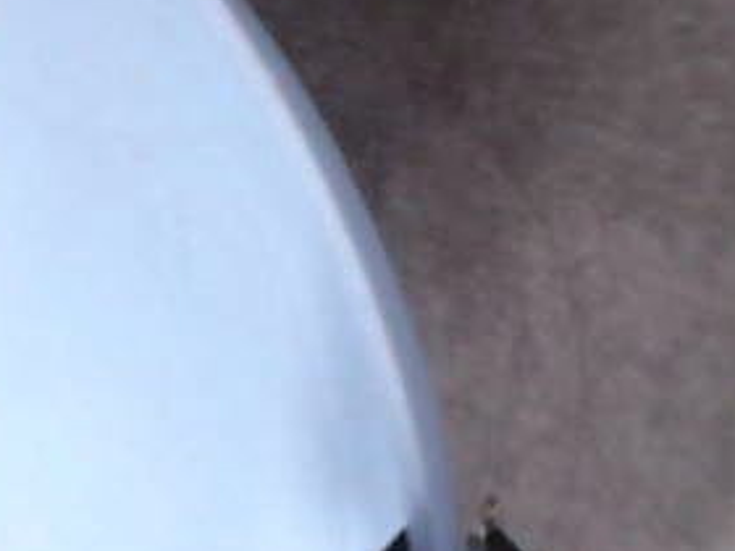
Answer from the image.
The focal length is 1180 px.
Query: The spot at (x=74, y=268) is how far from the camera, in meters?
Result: 0.167 m.
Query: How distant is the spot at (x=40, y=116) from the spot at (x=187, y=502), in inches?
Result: 2.2 in.
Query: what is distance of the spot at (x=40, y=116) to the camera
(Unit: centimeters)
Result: 16.1 cm.
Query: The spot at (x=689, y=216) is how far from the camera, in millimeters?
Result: 181 mm.
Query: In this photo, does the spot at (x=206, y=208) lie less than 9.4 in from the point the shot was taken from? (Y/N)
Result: Y.
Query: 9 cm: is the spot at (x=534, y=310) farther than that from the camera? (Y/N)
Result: Y.
